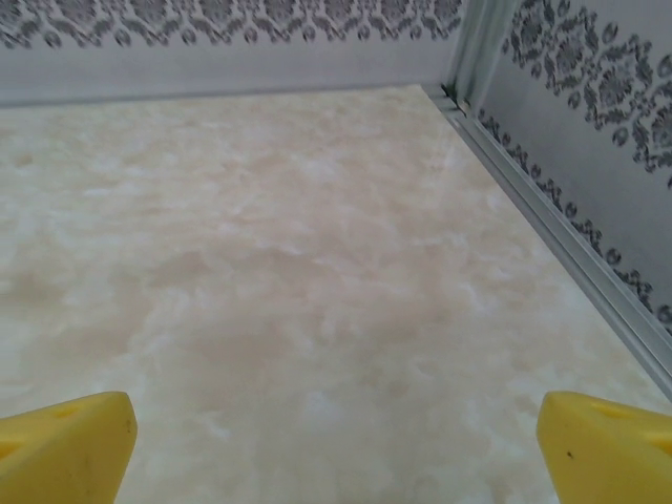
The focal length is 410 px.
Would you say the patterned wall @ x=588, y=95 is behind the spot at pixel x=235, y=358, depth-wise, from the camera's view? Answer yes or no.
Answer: yes
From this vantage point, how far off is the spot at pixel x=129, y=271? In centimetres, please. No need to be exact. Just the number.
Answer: 25
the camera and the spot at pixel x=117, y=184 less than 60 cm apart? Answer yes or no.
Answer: yes
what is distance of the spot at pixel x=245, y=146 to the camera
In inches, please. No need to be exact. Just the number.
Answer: 14
